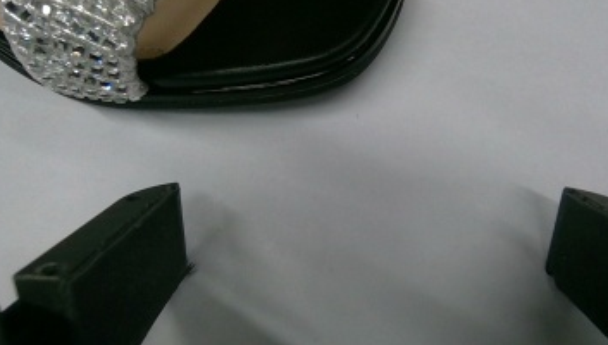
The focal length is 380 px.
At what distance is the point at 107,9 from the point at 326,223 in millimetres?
76

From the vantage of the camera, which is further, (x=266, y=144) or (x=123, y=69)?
(x=266, y=144)

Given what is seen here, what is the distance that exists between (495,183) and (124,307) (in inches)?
3.98

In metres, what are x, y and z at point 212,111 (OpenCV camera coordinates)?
(-0.030, -0.020, 0.125)

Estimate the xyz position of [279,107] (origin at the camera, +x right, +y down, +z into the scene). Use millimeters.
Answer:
(-8, -22, 125)

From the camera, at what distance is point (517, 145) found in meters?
0.115

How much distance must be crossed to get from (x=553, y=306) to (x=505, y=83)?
7.3 cm

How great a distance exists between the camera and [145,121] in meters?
0.124

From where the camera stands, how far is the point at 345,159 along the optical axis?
116 millimetres

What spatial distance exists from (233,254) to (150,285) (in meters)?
0.036

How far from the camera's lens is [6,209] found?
11.2 centimetres

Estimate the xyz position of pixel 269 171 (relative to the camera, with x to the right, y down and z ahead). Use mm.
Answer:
(-10, 0, 116)

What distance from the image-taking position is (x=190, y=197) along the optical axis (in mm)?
113

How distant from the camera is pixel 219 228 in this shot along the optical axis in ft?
0.360

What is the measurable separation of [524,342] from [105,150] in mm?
131

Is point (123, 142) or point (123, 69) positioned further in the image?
point (123, 142)

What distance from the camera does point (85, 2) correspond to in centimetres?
8.8

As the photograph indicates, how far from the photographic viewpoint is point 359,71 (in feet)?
0.391

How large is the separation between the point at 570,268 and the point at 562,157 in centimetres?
5.1

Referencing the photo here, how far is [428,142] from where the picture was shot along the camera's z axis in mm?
117
